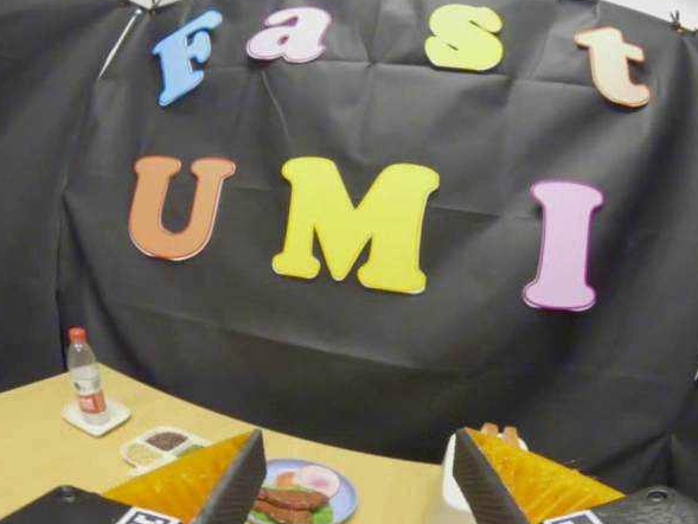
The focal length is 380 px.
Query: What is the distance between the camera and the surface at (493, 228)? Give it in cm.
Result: 71.3
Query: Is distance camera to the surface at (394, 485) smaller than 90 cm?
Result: yes
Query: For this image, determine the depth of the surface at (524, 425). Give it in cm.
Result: 69.6
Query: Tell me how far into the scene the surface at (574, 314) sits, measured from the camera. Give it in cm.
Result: 67.0
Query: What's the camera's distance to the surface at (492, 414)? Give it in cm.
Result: 71.7
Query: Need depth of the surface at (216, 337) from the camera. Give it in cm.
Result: 85.3
